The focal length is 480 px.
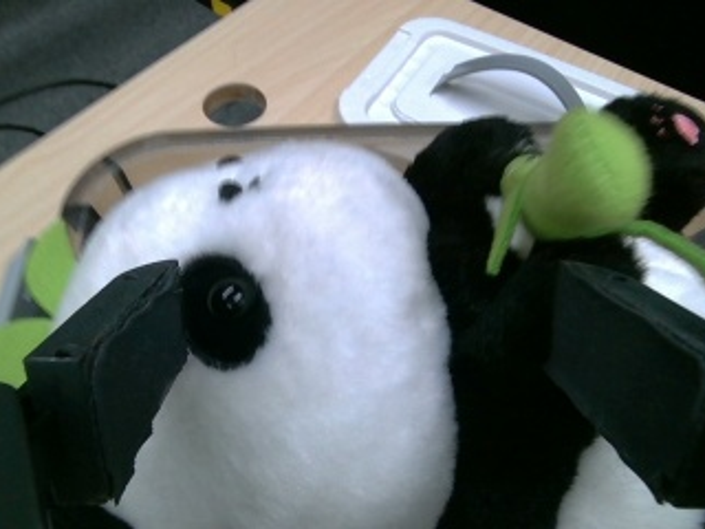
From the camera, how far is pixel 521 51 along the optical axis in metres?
0.42

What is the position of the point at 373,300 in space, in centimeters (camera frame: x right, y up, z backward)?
(0.5, -0.9, -11.2)

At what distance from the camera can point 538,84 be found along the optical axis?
40.0 cm

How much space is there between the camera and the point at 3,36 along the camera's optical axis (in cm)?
131.8

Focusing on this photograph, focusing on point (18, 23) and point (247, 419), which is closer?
point (247, 419)

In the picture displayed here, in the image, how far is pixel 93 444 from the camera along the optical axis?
62 millimetres

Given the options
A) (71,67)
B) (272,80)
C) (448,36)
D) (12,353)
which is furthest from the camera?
(71,67)

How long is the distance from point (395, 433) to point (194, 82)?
35.6 cm

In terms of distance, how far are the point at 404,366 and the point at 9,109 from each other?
1.46 m

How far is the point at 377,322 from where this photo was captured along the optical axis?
0.11m

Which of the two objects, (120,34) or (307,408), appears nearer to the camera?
(307,408)

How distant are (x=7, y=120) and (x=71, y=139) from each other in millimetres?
1098

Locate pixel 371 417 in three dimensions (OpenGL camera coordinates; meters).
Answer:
(0.004, -0.035, -0.108)

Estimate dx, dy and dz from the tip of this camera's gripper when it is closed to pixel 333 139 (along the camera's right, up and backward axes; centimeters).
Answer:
(-1.0, 5.5, -7.0)

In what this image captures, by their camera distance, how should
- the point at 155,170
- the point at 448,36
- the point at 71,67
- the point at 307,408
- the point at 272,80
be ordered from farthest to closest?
the point at 71,67
the point at 448,36
the point at 272,80
the point at 155,170
the point at 307,408

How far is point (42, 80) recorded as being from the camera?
4.070 ft

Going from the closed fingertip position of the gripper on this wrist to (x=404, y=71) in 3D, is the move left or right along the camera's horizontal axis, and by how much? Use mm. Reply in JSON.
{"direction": "right", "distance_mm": 39}

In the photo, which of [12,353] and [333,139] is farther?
[333,139]

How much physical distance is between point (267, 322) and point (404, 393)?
1.42 inches

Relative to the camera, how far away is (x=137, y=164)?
0.17 m

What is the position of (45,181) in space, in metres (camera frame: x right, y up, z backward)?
(-0.213, 0.057, -0.318)

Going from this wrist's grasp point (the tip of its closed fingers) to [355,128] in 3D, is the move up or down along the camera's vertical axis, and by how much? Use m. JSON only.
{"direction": "up", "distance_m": 0.060}

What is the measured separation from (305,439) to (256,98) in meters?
0.33

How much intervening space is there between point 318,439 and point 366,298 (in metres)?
0.03

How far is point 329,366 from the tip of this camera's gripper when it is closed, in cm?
1.8

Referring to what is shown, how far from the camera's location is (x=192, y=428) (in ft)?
0.36

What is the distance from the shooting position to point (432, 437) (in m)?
0.11
